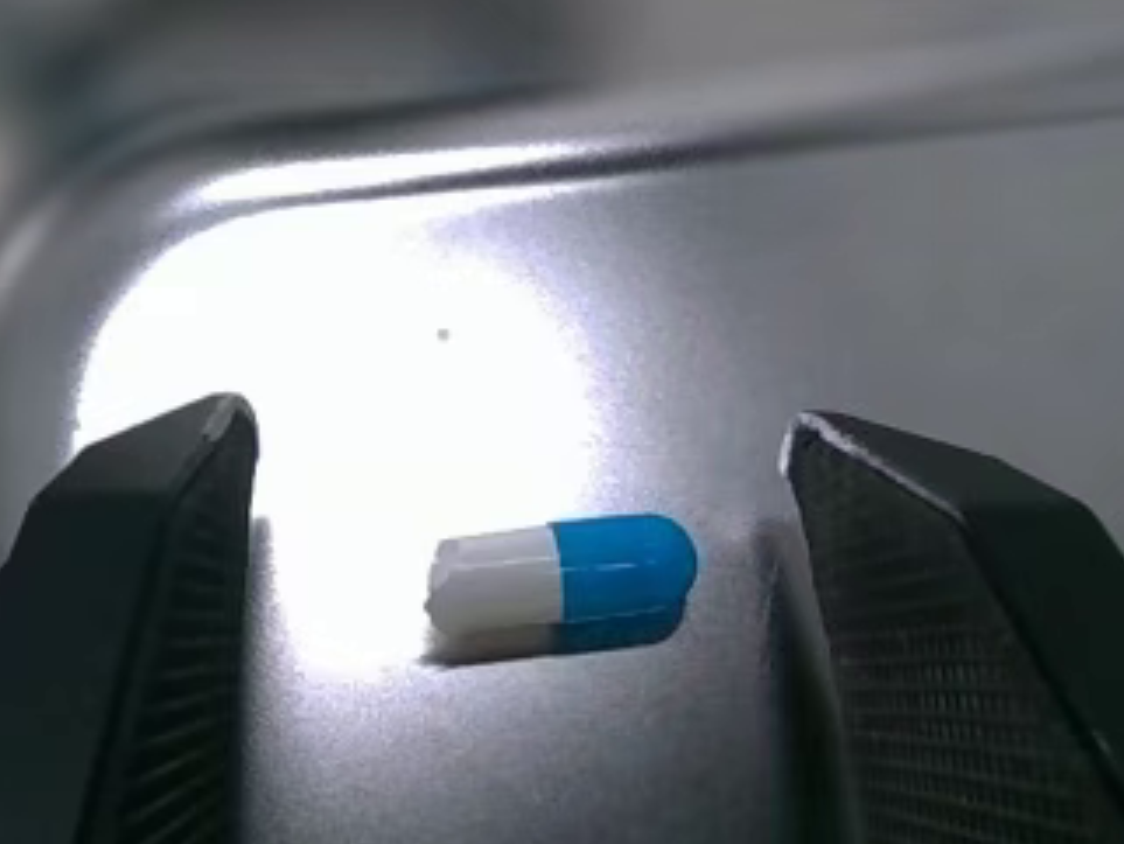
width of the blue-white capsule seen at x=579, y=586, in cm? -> 1.0 centimeters
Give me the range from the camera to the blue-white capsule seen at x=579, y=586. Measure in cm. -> 10.2 centimeters
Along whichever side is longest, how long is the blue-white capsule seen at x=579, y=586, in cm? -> 2.1 centimeters
